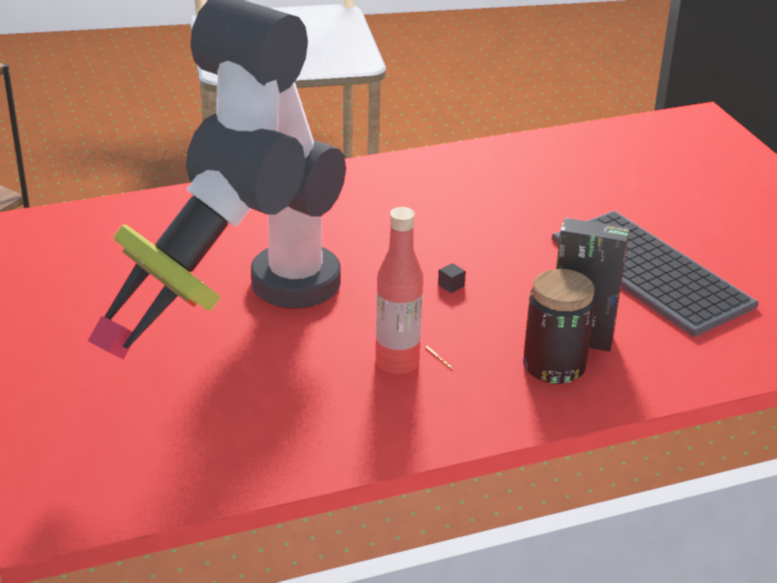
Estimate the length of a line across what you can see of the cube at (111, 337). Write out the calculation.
Physical span ≈ 3.5 cm
Opposite edges: (106, 349), (119, 323)
Span in the image = √((119 - 106)² + (349 - 323)²) = 29 px
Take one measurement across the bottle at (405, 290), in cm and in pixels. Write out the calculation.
Physical span ≈ 6.0 cm
Opposite edges: (376, 289), (423, 291)
Span in the image = √((423 - 376)² + (291 - 289)²) = 47 px
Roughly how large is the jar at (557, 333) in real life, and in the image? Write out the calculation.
Physical span ≈ 15.1 cm
Opposite edges: (551, 383), (565, 269)
Span in the image = √((565 - 551)² + (383 - 269)²) = 115 px
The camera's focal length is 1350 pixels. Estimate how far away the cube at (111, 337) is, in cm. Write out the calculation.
Depth = focal length · physical span / span in the image = 1350 · 3.5 / 29 = 162.9 cm
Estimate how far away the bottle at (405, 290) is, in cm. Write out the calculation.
Depth = focal length · physical span / span in the image = 1350 · 6.0 / 47 = 172.3 cm
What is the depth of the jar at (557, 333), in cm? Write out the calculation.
Depth = focal length · physical span / span in the image = 1350 · 15.1 / 115 = 177.3 cm
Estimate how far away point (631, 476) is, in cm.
271.2
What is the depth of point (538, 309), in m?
1.721
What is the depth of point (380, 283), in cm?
172.2
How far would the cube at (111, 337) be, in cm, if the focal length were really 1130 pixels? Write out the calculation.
Depth = focal length · physical span / span in the image = 1130 · 3.5 / 29 = 136.4 cm
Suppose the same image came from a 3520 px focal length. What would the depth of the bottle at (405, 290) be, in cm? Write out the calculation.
Depth = focal length · physical span / span in the image = 3520 · 6.0 / 47 = 449.4 cm
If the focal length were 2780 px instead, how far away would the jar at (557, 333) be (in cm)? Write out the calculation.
Depth = focal length · physical span / span in the image = 2780 · 15.1 / 115 = 365.0 cm
